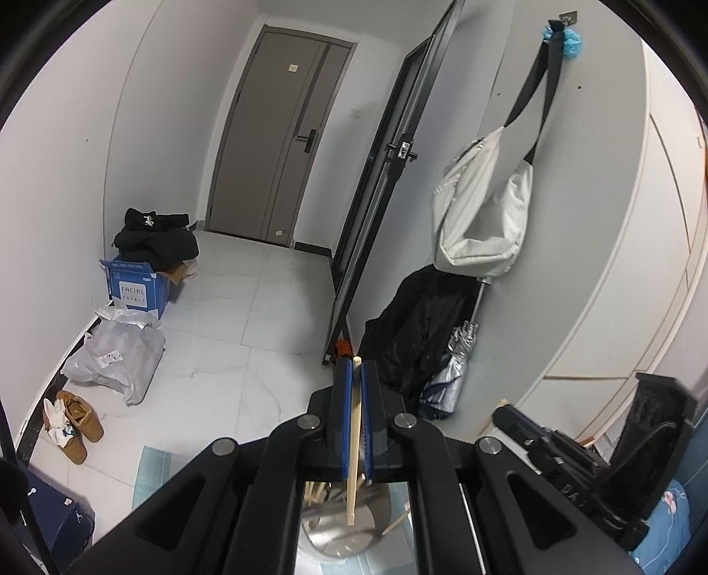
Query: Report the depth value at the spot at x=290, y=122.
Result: 74.2 inches
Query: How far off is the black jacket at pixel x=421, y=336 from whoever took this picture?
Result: 20.7 inches
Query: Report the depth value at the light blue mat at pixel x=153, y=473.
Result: 10.6 inches
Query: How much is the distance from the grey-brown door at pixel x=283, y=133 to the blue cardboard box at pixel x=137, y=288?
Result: 67.4 inches
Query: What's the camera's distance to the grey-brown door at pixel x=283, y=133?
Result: 75.9 inches
